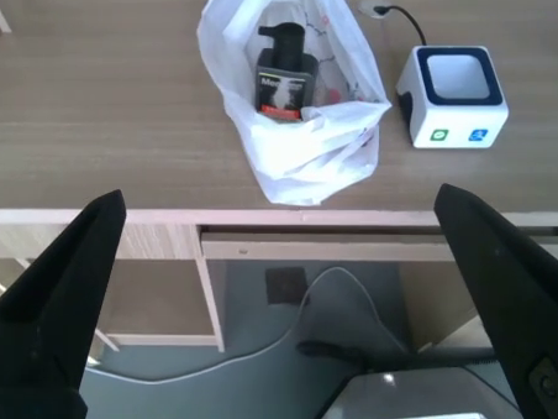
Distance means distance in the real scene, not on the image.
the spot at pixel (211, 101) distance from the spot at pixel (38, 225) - 26.2cm.
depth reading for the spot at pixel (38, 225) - 45.6cm.
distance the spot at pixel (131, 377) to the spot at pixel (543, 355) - 105.8cm.
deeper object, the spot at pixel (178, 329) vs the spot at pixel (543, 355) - The spot at pixel (178, 329).
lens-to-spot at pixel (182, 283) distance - 99.9cm.
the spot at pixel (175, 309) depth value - 96.5cm.
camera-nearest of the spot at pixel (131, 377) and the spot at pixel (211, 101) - The spot at pixel (211, 101).
